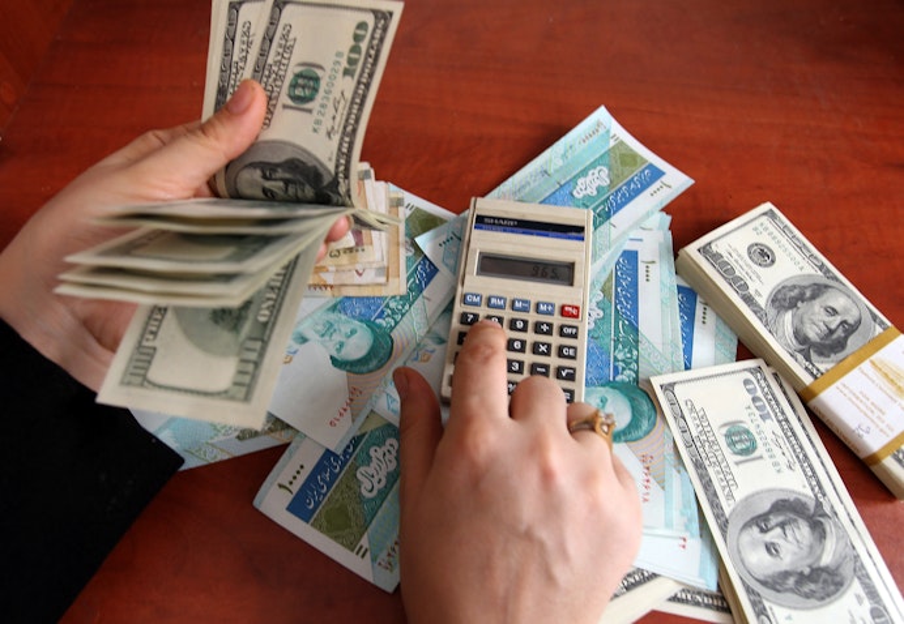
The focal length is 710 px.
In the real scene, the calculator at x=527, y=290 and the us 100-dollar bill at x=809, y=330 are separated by 154 mm, point to point.
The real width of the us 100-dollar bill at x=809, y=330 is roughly 62 mm.
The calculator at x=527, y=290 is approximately 70 mm in width.
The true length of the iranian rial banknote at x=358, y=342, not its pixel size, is 140 mm.
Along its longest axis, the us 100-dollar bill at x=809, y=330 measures 177 mm.
